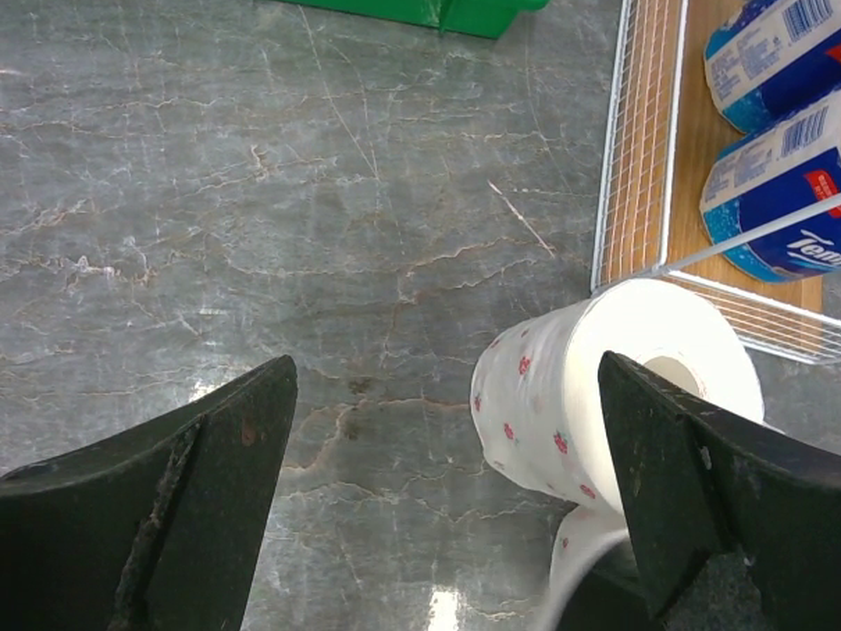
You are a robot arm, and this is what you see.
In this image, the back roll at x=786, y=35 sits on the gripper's right.
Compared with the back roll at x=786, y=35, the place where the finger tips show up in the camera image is lower.
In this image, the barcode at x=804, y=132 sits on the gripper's right.
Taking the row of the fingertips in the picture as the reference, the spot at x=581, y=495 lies below it.
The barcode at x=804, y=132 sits 317 mm from the camera.
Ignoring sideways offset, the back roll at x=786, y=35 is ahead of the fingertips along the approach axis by 271 mm.
